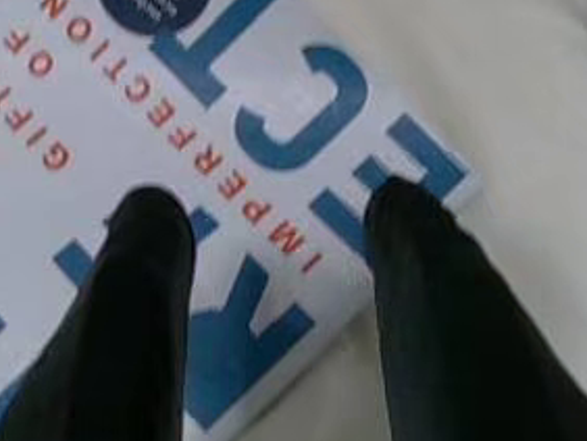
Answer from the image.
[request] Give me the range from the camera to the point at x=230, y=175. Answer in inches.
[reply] 9.2 inches.
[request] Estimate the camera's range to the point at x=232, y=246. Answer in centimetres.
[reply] 22.7 centimetres.
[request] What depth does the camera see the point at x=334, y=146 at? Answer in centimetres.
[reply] 23.5 centimetres.
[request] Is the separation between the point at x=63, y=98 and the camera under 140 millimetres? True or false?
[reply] False.
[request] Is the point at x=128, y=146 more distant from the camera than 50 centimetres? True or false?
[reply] False.
